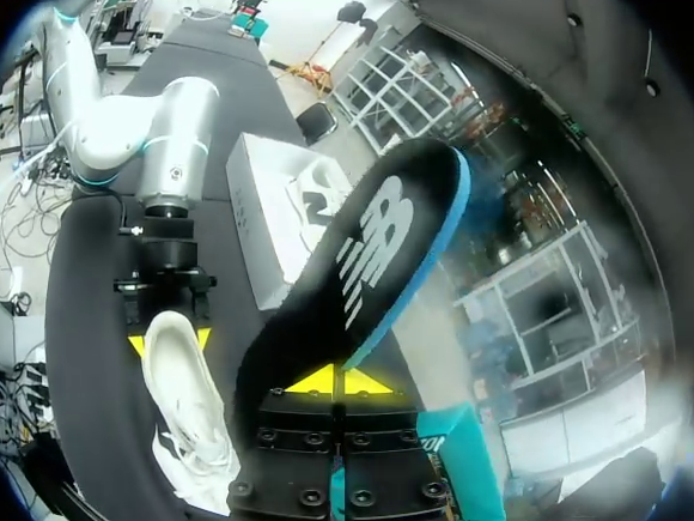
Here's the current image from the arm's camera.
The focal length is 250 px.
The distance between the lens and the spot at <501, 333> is 2.264 meters.
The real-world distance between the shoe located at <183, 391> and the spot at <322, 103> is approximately 1.309 meters.
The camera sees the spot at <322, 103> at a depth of 1.115 meters.
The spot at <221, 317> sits 0.364 meters from the camera.
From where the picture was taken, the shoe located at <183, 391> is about 0.240 meters away.
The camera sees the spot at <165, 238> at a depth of 0.227 meters.
